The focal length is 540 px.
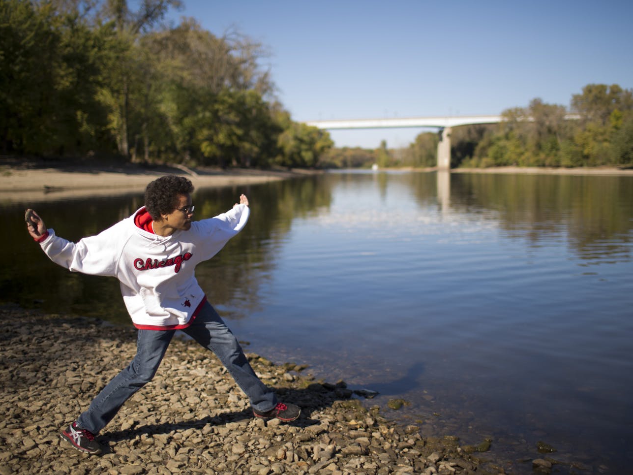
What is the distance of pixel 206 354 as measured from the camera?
6.83 m

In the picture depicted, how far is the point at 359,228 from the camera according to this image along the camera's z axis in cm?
2033

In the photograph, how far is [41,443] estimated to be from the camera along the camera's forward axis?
4.34 m

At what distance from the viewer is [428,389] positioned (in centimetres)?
595

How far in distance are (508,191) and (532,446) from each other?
40.6m

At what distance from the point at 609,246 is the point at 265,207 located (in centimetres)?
1750

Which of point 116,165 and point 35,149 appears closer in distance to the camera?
point 35,149

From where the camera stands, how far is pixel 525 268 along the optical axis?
12481mm

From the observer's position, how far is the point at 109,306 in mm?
9468

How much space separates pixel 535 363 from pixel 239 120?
197 ft

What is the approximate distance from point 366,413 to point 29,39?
127 ft

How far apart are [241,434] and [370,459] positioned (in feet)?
3.67

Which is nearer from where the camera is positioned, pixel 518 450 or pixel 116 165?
pixel 518 450

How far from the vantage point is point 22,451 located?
419 cm

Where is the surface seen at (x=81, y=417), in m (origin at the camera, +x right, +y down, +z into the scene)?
(-1.87, 1.43, 4.30)

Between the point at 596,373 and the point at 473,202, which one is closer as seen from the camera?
the point at 596,373

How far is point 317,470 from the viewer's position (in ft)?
13.5

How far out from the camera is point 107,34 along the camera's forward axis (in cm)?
4465

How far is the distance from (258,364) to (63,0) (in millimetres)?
55018

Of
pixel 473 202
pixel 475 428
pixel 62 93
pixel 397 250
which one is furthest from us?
pixel 62 93

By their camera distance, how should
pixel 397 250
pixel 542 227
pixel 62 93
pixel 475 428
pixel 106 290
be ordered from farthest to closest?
pixel 62 93 → pixel 542 227 → pixel 397 250 → pixel 106 290 → pixel 475 428

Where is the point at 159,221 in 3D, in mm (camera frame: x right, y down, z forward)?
(-1196, -120, 4118)

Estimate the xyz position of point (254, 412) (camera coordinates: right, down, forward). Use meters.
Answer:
(-0.55, 1.54, 4.76)
